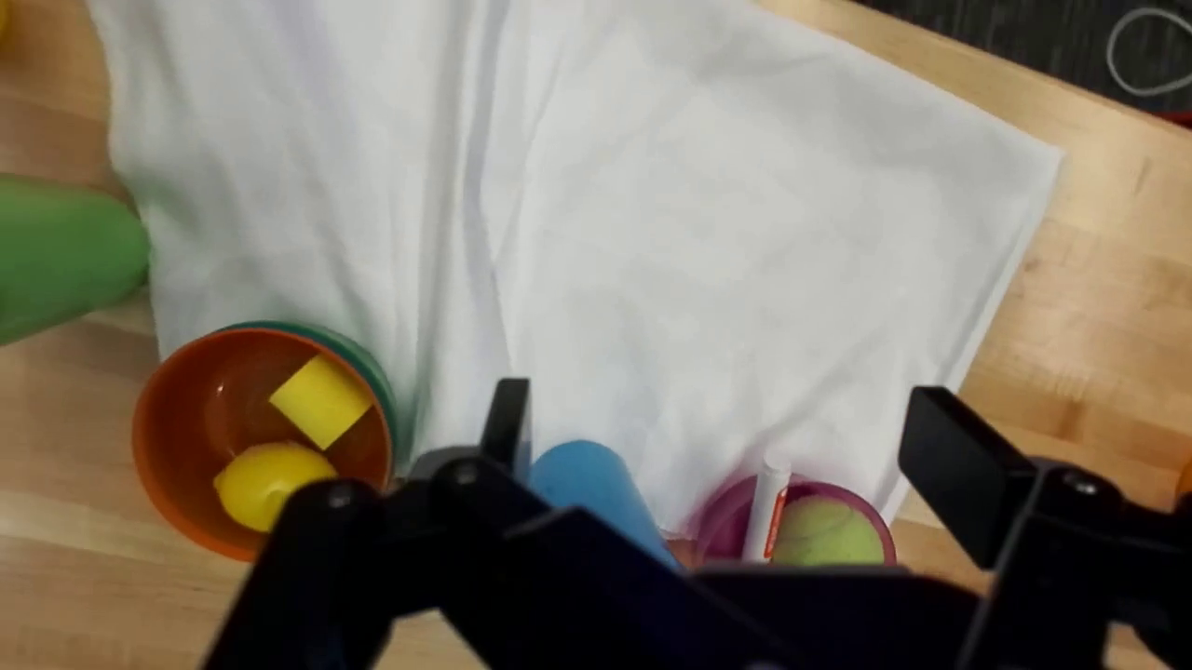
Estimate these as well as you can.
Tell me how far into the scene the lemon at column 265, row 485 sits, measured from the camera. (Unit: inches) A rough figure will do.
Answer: around 13 in
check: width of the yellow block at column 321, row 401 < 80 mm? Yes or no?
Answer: yes
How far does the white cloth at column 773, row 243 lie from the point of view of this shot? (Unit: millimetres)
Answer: around 407 mm
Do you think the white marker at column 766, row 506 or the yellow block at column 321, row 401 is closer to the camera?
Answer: the yellow block
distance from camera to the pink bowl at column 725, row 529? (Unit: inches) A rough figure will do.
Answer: around 17 in
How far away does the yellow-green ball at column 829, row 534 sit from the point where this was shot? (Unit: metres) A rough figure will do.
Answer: around 0.39 m
